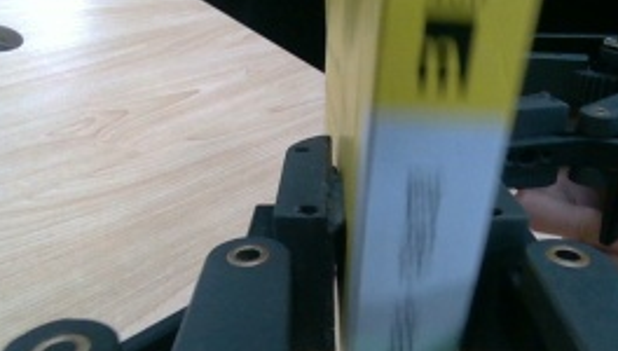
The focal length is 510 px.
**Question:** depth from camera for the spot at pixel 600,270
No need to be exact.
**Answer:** The camera is 3 inches from the spot at pixel 600,270.

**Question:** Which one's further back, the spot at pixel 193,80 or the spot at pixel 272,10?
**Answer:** I'd go with the spot at pixel 272,10.

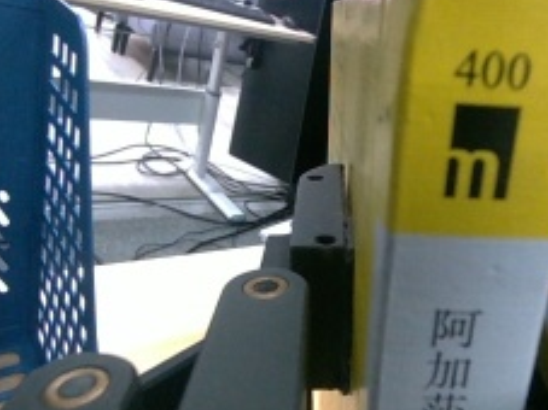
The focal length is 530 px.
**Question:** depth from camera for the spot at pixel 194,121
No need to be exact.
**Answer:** The camera is 87 inches from the spot at pixel 194,121.

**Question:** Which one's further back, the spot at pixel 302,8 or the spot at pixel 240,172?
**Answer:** I'd go with the spot at pixel 240,172.

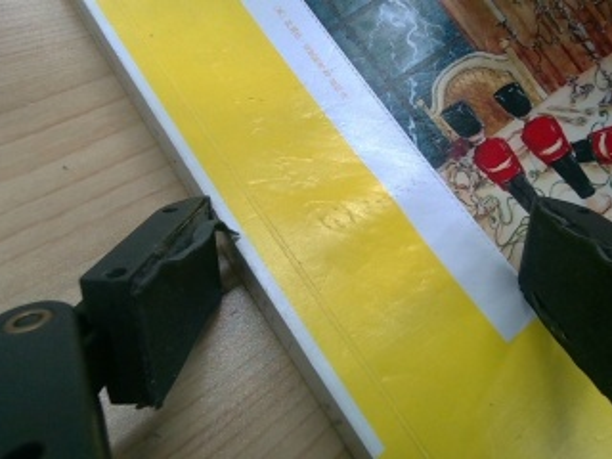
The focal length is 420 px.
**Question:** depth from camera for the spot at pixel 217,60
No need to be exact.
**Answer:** The camera is 5 inches from the spot at pixel 217,60.

